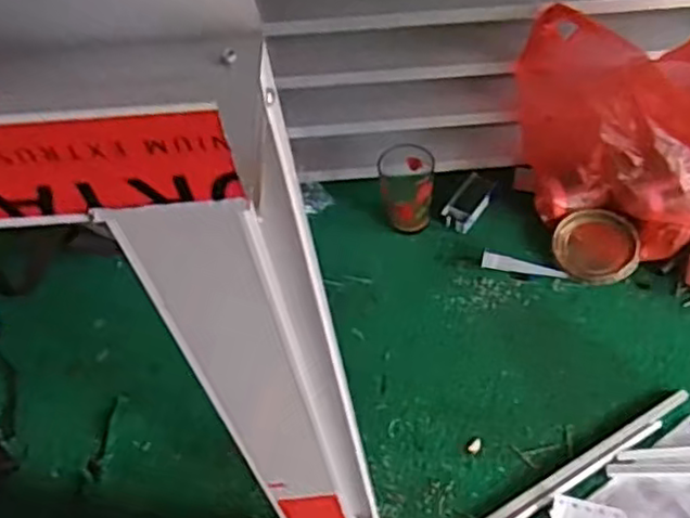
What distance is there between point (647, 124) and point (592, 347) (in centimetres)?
24.5

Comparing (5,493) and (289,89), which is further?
(289,89)

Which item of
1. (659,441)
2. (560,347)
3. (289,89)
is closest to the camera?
(659,441)

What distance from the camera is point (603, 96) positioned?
75.1 centimetres

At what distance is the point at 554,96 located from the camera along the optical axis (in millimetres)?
793

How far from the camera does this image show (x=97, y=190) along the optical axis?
0.200 meters

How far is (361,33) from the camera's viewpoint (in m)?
0.860

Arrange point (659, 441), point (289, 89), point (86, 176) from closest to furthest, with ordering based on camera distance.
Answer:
1. point (86, 176)
2. point (659, 441)
3. point (289, 89)

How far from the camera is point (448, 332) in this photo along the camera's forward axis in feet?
2.638

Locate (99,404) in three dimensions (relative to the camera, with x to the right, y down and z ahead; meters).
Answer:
(-0.248, 0.148, 0.784)

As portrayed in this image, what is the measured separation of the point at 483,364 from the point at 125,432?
370 mm

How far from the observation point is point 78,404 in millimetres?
789

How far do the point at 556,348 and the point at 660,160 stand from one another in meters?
0.234

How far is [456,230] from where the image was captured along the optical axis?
2.885 feet

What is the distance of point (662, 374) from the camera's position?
2.433ft

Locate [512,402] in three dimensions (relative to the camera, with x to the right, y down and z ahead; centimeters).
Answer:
(17.1, 14.6, 74.4)

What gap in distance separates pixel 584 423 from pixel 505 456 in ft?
0.284

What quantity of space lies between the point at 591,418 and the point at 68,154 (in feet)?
2.107

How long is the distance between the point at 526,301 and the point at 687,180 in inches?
8.79

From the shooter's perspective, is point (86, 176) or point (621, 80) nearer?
point (86, 176)

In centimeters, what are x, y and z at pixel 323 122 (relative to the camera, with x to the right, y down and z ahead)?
(-2.4, -16.4, 89.7)

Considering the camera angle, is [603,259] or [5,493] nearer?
[5,493]

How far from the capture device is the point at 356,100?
0.894 metres
